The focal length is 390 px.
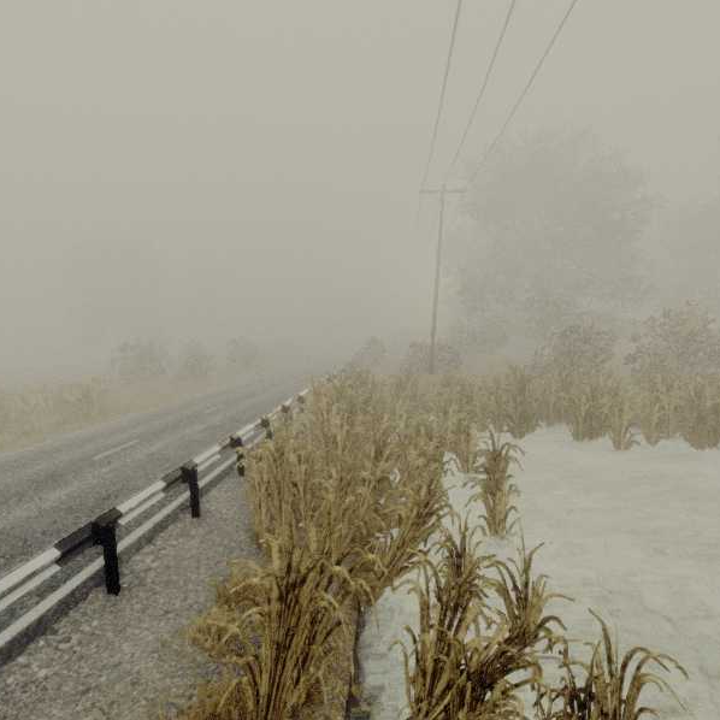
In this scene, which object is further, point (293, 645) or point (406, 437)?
point (406, 437)

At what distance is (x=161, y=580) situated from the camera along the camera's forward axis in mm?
5058

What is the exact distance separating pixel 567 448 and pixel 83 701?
450 inches

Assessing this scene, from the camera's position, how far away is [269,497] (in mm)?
6054

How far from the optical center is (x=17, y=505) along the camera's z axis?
705cm

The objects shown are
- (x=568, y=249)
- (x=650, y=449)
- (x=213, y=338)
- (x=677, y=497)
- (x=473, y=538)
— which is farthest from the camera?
(x=213, y=338)

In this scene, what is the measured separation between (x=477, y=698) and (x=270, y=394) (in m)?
17.8

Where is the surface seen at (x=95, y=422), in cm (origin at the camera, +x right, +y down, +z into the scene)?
(-1108, 259, 1589)

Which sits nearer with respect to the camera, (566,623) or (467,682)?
(467,682)

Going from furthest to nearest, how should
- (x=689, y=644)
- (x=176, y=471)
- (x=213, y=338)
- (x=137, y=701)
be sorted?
1. (x=213, y=338)
2. (x=176, y=471)
3. (x=689, y=644)
4. (x=137, y=701)

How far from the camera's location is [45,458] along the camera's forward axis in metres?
10.2

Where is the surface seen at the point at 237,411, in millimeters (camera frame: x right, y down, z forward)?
(-5003, 2085, 15601)

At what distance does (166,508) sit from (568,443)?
10650 millimetres

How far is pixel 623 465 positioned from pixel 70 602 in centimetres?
1136

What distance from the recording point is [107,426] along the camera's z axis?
14118 millimetres

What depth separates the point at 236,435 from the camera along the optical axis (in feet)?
30.1

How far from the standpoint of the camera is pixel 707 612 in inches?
206

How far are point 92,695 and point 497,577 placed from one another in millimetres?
5291

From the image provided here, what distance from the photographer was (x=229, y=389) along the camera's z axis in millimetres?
23217

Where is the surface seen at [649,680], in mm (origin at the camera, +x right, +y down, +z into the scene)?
(2285, 2539, 3136)

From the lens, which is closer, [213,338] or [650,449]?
[650,449]
